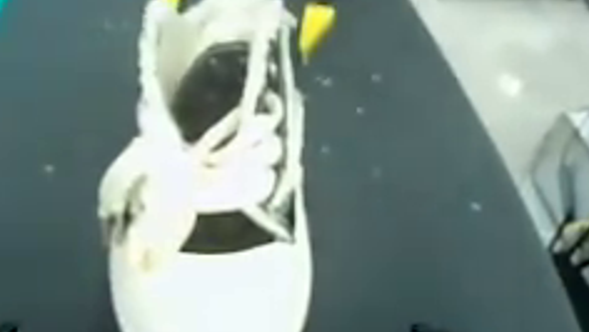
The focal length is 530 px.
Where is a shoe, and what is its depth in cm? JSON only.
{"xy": [200, 200], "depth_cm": 22.3}
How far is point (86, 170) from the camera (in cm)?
32.8
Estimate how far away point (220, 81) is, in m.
0.266
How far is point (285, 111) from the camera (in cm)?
24.9
